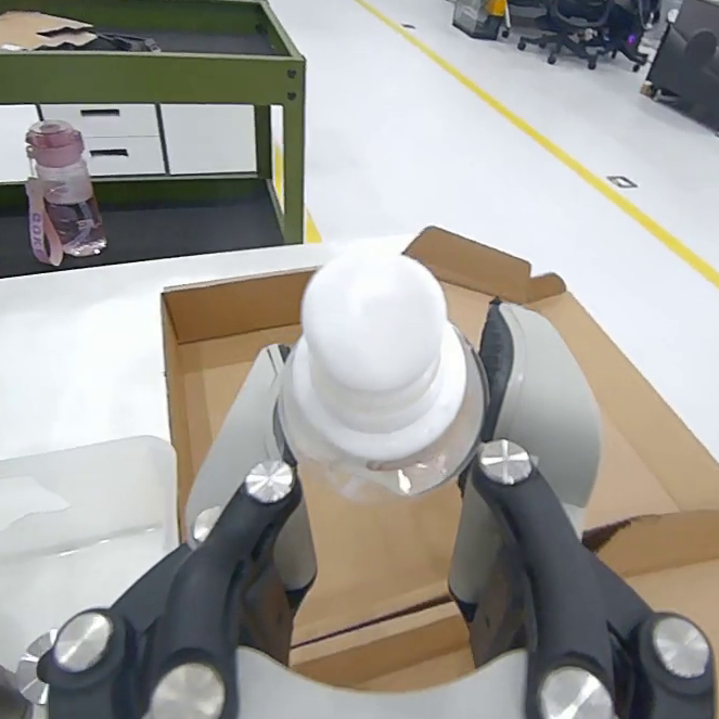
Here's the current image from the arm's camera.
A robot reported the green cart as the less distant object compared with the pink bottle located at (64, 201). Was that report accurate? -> yes
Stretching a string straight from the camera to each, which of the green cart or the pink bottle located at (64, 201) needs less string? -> the green cart
